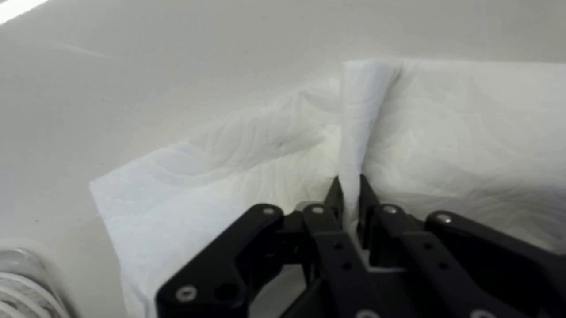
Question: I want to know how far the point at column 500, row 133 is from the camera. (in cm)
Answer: 15.9 cm

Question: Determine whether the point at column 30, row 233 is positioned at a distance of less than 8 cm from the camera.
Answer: nope

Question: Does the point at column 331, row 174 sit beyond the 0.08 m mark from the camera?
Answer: yep

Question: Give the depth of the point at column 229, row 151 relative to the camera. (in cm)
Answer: 16.9 cm

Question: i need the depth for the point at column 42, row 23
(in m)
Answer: 0.166 m

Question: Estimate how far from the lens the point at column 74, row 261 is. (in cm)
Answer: 18.9 cm

